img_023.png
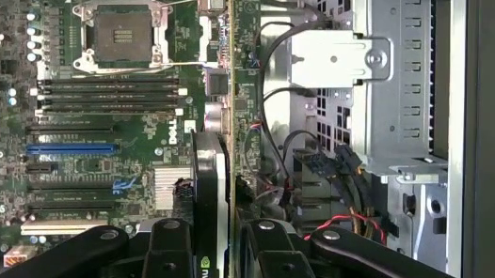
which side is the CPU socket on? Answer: Left
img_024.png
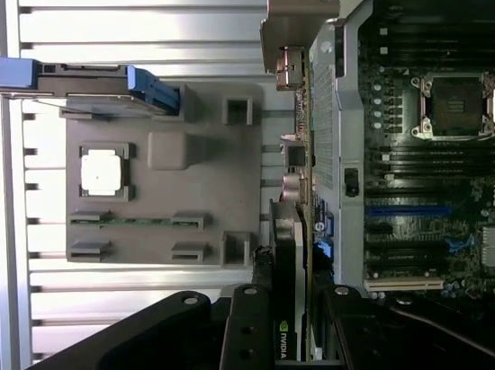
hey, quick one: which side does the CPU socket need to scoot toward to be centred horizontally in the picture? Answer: Left
